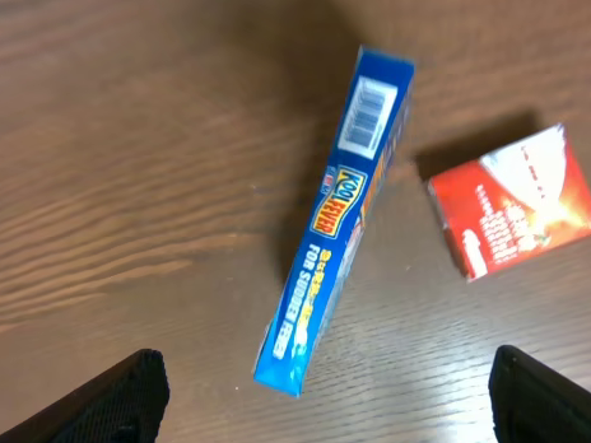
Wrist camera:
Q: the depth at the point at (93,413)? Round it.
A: 3 inches.
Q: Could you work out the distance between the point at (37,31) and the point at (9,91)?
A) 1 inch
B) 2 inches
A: B
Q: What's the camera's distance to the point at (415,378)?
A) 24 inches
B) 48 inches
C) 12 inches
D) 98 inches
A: C
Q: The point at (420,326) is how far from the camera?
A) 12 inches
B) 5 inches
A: A
